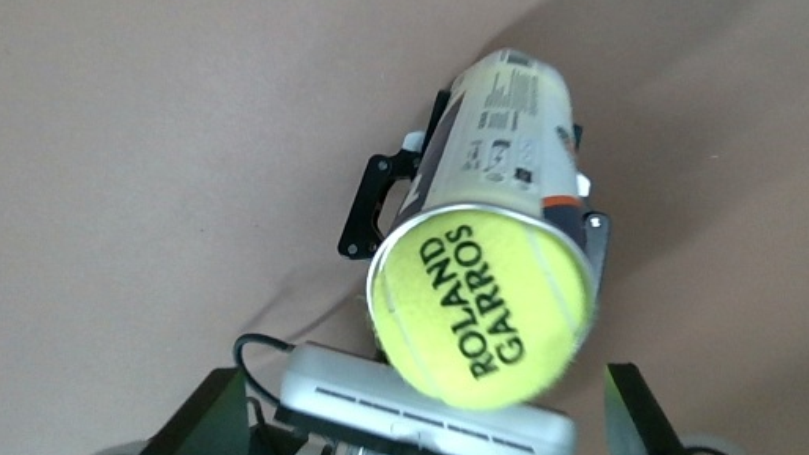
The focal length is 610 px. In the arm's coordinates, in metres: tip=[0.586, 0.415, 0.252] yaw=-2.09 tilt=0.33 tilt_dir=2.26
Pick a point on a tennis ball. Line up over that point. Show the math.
Tennis ball: pixel (482, 299)
Spot straight below the gripper: (441, 306)
Error right in the image ≈ 0.012 m
Error up in the image ≈ 0.002 m
Image right, in the arm's axes = (cos(yaw), sin(yaw)) = (cos(-2.09), sin(-2.09)) = (-0.496, -0.868)
Image up, in the arm's axes = (-sin(yaw), cos(yaw)) = (0.868, -0.496)
Move = error right × image right + error up × image up = 0.012 × (-0.496, -0.868) + 0.002 × (0.868, -0.496) = (-0.004, -0.011) m
Target = tip + move = (0.586, 0.415) + (-0.004, -0.011) = (0.582, 0.404) m
Distance to move = √((-0.004)² + (-0.011)²) = 0.012 m
Already lined up (within 0.02 m)? 0.012 < 0.02, so yes
